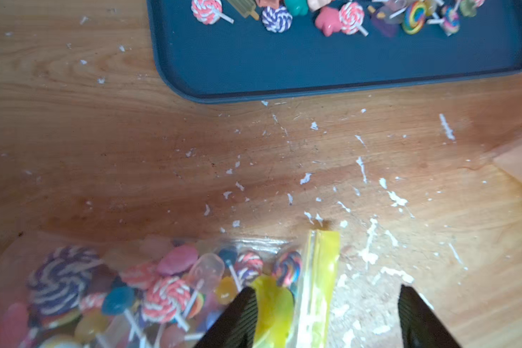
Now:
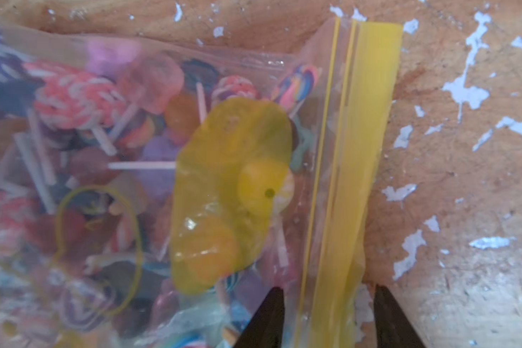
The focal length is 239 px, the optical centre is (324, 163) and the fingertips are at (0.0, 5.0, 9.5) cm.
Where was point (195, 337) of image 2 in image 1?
out of view
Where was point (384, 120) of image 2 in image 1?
[334, 277]
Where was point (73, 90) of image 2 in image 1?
[162, 293]
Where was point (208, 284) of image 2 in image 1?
out of view
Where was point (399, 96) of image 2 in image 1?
[340, 259]
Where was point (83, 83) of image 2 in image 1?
[166, 285]
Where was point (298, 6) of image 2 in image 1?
[287, 211]
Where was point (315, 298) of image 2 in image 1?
out of view
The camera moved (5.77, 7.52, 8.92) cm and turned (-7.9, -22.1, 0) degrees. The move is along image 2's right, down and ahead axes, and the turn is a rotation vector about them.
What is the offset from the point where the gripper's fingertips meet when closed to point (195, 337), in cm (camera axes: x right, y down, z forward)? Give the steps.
Match in image 1: out of view, so can't triangulate
Depth by eye ≈ 9.8 cm
Right of the camera ≈ -5.3 cm
Down from the camera ≈ 6.7 cm
From the fingertips = (right, down, depth) - fingertips = (-5.3, 6.7, 9.8) - (0.0, 5.0, 9.5) = (-5.3, 1.7, 0.3) cm
If I closed now, would that point be between the fingertips? no
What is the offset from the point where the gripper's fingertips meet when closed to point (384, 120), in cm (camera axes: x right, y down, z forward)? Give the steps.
Match in image 1: (334, 277)
Lens distortion: small, but non-square pixels can throw off triangulation
Depth by eye ≈ 9.9 cm
Right of the camera = (x - centre x) × depth / focal length = (384 - 324) × 9.9 / 239 = 2.5 cm
Down from the camera = (y - centre y) × depth / focal length = (120 - 163) × 9.9 / 239 = -1.8 cm
From the fingertips = (right, down, depth) - fingertips = (2.5, -1.8, 9.9) - (0.0, 5.0, 9.5) = (2.5, -6.8, 0.4) cm
If I closed now, would that point be between the fingertips? no
